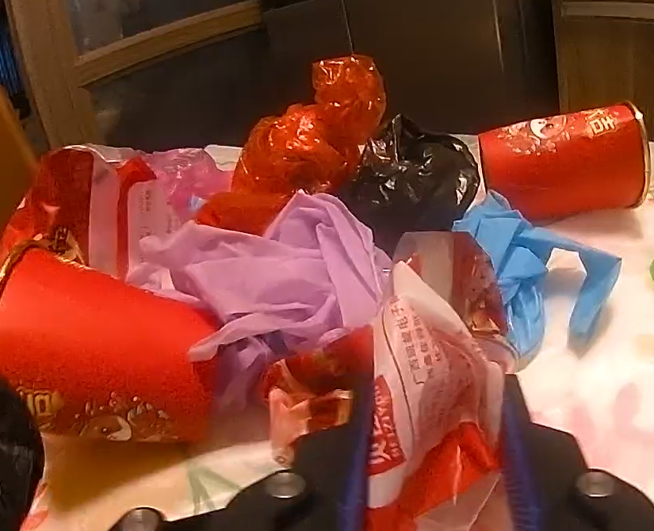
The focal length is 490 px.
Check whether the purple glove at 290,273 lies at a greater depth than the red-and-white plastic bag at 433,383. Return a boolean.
true
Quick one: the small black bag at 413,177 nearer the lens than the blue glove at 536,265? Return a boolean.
false
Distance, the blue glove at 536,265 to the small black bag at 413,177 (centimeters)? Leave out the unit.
6.9
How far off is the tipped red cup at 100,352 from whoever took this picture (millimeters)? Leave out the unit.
152
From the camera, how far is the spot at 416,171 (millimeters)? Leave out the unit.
222
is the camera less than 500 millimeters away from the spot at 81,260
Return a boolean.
true
